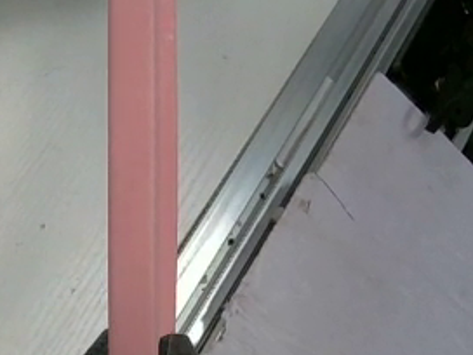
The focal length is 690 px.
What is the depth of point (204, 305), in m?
0.400
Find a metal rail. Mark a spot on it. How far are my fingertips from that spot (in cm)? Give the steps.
Where the fingertips would meet: pixel (146, 348), depth ≈ 14.9 cm
Metal rail: pixel (360, 73), depth ≈ 45.5 cm
Forward = object depth − fingertip depth = 45.5 − 14.9 = 30.6 cm
Right of the fingertips ≈ 13.2 cm
Down from the fingertips ≈ -14.8 cm
Straight-line distance = √(forward² + right² + down²) = √(30.6² + 13.2² + (-14.8)²) = 36.5 cm
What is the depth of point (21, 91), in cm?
37.1
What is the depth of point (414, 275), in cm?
45.4
